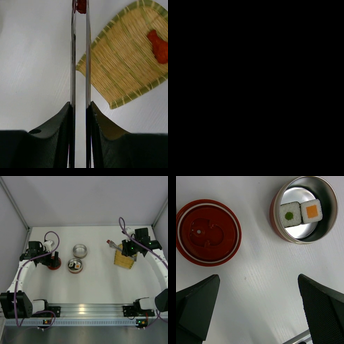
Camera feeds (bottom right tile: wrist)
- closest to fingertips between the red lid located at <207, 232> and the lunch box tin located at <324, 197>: The red lid.
